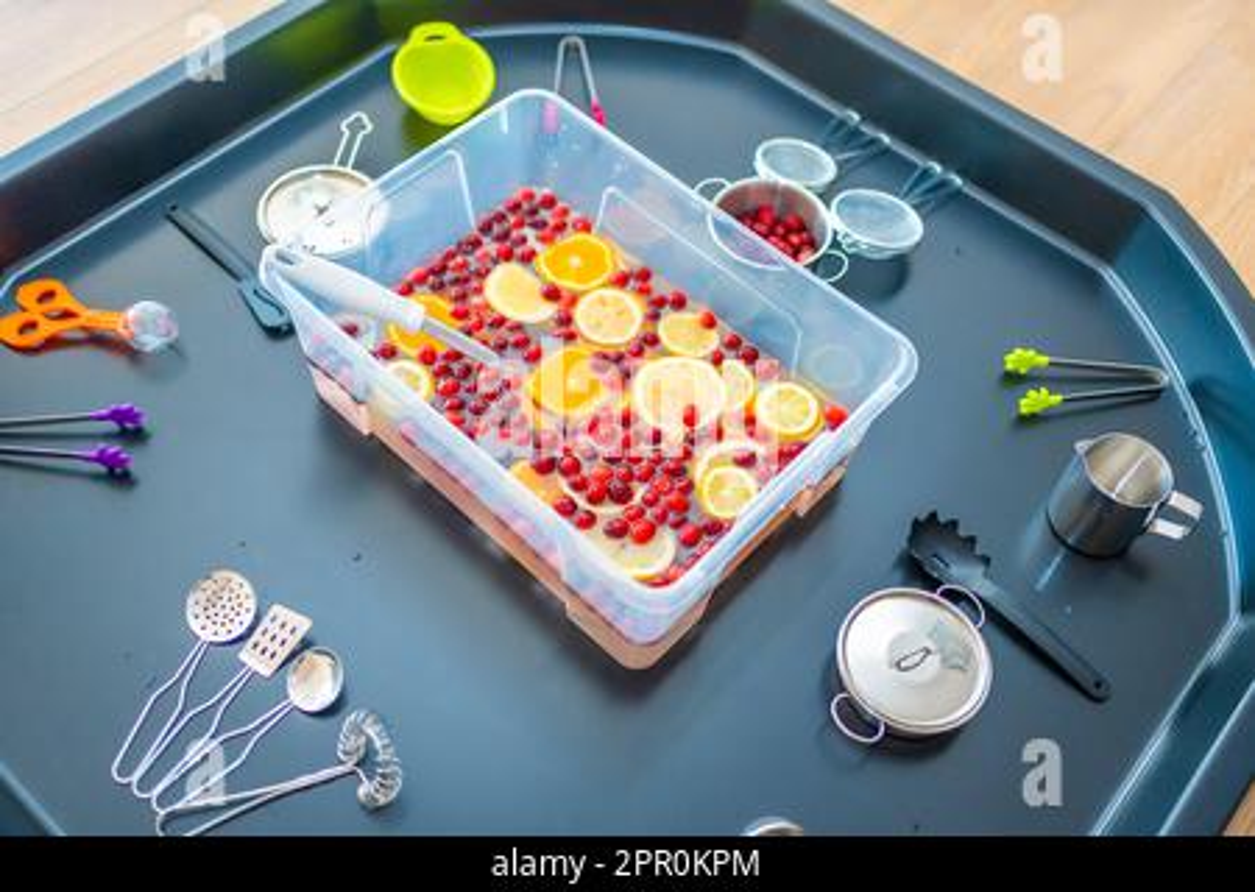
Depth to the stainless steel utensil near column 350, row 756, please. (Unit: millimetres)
1123

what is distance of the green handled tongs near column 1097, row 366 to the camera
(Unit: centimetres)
133.0

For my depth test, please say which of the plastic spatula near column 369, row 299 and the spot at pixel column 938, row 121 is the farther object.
spot at pixel column 938, row 121

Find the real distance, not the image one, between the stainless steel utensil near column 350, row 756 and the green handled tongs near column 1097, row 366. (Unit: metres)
0.663

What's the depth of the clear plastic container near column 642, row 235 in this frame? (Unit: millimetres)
1370

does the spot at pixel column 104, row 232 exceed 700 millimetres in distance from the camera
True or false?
True.

